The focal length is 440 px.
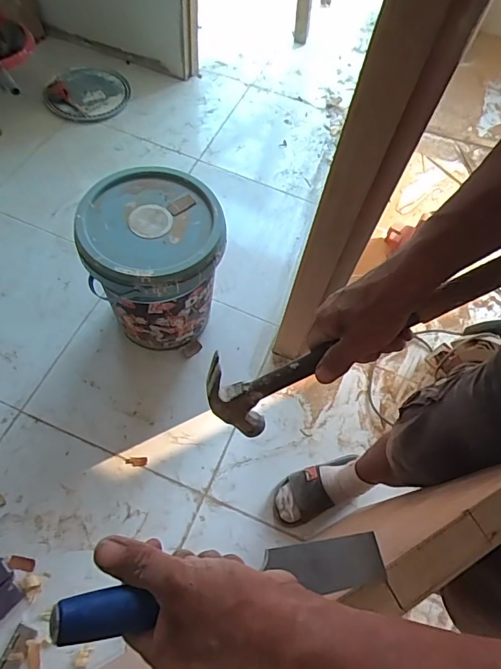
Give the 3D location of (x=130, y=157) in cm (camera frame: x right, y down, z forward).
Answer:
(-44.1, -64.7, 161.7)

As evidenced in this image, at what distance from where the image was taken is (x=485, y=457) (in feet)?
1.76

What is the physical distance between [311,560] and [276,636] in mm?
114

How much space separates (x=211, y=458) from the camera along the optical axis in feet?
3.59

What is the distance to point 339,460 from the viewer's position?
1.09 m

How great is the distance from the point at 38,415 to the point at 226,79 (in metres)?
1.52

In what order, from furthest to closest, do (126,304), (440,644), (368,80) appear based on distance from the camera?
1. (126,304)
2. (368,80)
3. (440,644)

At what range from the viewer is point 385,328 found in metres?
0.36

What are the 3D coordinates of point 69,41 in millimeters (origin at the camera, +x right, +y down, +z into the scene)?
(-813, -1311, 1982)

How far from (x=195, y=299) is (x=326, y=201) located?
433 millimetres

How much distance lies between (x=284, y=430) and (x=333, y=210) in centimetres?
61.3

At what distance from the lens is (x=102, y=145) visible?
5.307 feet

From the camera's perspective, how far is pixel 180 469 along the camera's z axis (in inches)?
42.30

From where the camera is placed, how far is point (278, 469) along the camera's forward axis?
1.09 metres

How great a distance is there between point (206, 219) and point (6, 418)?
708mm

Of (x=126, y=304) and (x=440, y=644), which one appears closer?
(x=440, y=644)

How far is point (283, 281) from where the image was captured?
54.60 inches

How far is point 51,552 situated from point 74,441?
0.25m

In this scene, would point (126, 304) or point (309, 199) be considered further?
point (309, 199)

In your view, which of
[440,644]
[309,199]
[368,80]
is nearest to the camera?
[440,644]

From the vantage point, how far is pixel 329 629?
0.23m

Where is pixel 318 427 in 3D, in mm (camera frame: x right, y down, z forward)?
(177, 243, 1151)
